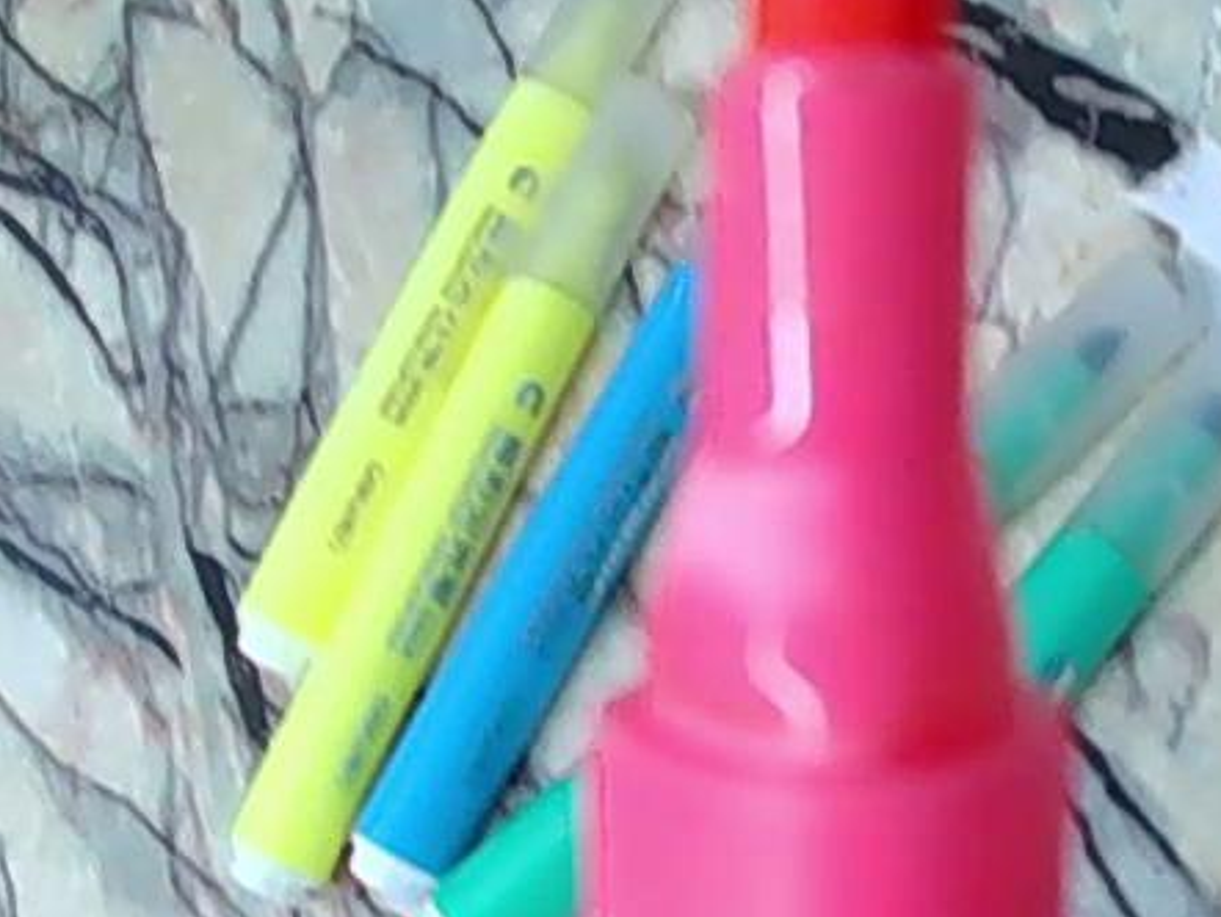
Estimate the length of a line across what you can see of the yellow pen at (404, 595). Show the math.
Real size ≈ 13.5 cm
Edge pixels: (260, 892), (653, 88)
Size in pixels = √((653 - 260)² + (892 - 88)²) = 895 px
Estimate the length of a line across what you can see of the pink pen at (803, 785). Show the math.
Real size ≈ 1.3 cm
Edge pixels: (598, 785), (1064, 785)
Size in pixels = 1064 - 598 = 466 px
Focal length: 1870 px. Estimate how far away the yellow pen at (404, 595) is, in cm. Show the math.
Depth = focal length · real size / size in pixels = 1870 · 13.5 / 895 = 28.2 cm
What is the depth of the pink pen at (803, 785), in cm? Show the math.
Depth = focal length · real size / size in pixels = 1870 · 1.3 / 466 = 5.2 cm
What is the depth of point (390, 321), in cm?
27.5
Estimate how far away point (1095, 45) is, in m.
0.275
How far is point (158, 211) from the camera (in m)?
0.319
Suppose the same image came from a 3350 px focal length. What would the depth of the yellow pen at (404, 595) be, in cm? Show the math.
Depth = focal length · real size / size in pixels = 3350 · 13.5 / 895 = 50.5 cm
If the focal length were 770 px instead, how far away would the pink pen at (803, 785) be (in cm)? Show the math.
Depth = focal length · real size / size in pixels = 770 · 1.3 / 466 = 2.1 cm
